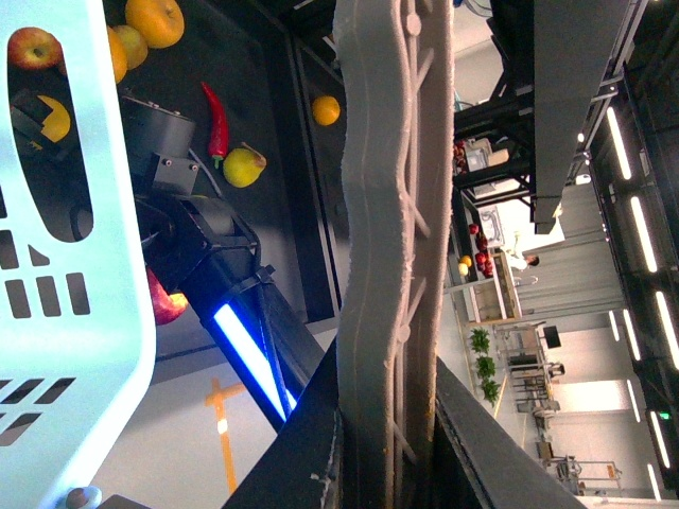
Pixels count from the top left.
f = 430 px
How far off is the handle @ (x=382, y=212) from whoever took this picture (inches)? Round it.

3in

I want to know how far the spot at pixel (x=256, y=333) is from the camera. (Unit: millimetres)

310mm

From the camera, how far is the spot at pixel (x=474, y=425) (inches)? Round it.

3in

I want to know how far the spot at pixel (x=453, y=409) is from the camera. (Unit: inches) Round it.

3in

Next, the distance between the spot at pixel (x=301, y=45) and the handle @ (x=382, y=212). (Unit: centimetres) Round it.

114cm

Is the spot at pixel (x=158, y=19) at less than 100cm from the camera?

Yep

